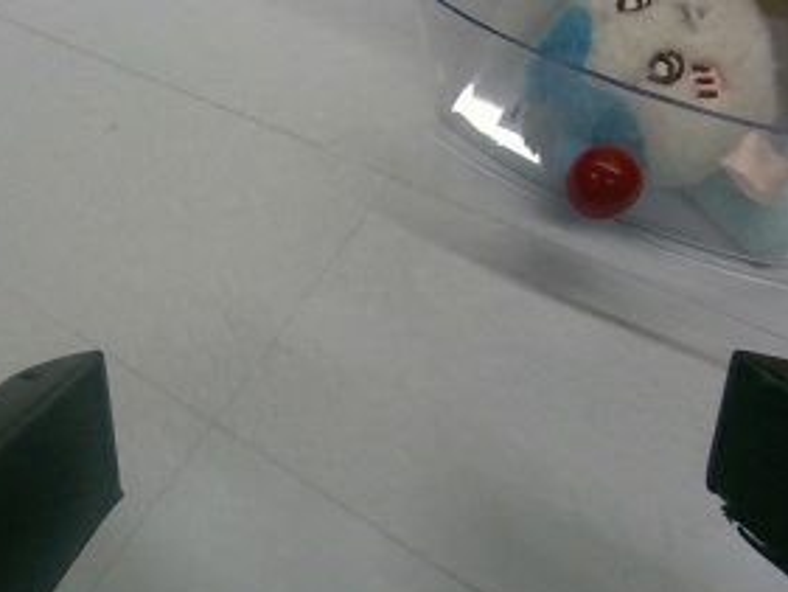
the red knob at [604, 180] depth value - 14 centimeters.
